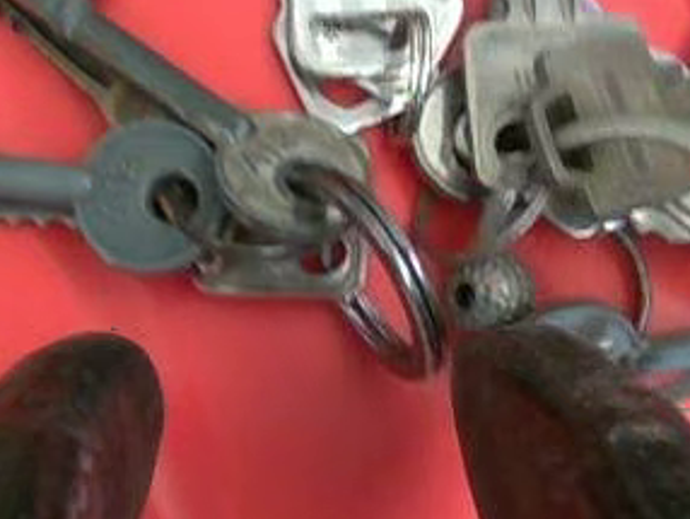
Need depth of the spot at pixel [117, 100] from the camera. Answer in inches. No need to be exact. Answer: The spot at pixel [117, 100] sits about 5 inches away.
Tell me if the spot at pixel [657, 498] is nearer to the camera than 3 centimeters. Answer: nope
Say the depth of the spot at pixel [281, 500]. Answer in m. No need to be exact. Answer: Roughly 0.12 meters.
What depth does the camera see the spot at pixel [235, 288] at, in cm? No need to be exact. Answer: Approximately 12 centimeters.
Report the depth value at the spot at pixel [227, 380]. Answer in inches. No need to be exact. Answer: Roughly 5 inches.
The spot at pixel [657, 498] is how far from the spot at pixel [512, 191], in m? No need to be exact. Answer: roughly 0.06 meters
